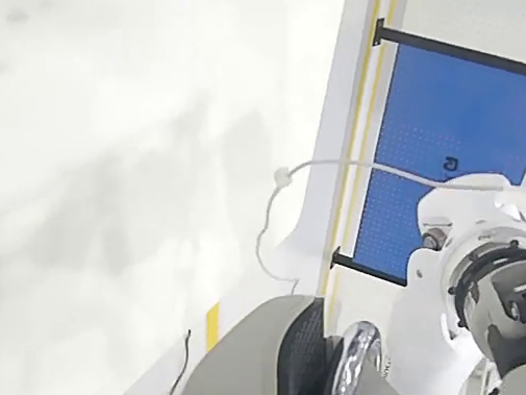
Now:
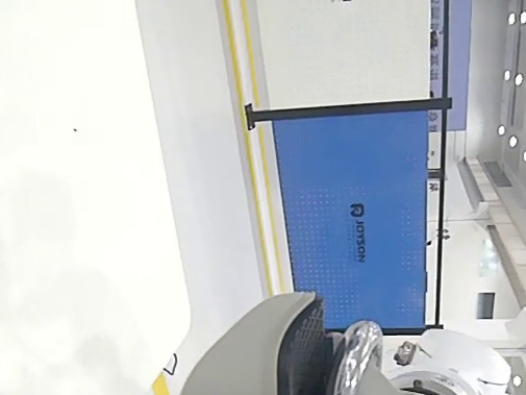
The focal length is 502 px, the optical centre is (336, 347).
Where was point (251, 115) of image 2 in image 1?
[380, 30]
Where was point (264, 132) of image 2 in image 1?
[386, 53]
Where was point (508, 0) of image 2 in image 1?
out of view
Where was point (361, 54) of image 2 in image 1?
[514, 4]
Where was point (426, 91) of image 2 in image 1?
out of view
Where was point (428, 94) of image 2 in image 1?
out of view
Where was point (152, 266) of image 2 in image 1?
[288, 157]
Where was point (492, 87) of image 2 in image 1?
out of view
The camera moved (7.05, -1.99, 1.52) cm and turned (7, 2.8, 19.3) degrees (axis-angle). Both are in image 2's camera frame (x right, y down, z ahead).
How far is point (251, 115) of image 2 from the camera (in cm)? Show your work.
Match in image 1: (380, 30)
Lens distortion: too large to triangulate
Depth ≈ 293.7 cm
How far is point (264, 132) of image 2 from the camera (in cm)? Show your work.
Match in image 1: (386, 53)
Lens distortion: too large to triangulate
Depth ≈ 299.7 cm
